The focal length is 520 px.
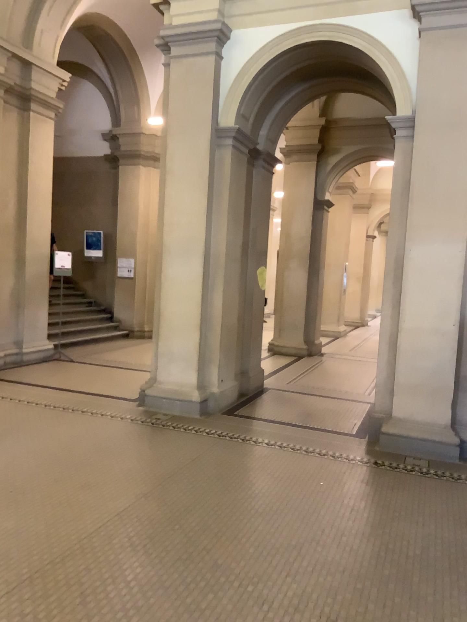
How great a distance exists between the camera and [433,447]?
15.2ft

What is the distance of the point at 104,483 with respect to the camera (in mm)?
3803

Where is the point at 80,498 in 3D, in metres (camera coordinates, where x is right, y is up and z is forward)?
(-1.04, -1.32, 3.55)

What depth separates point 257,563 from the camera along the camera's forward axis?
2.89 meters

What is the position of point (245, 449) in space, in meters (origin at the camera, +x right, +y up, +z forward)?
(0.12, -1.29, 4.64)

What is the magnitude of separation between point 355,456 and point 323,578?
6.28ft

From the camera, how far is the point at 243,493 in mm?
3771

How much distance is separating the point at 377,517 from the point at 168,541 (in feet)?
4.70

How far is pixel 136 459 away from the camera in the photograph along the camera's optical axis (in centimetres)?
430

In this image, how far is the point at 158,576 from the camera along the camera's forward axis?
271 cm

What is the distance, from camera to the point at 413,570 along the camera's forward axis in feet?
9.55

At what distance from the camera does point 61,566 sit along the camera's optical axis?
108 inches

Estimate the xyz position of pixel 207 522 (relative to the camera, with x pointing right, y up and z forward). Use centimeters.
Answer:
(-16, -139, 331)

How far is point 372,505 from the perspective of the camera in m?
3.70
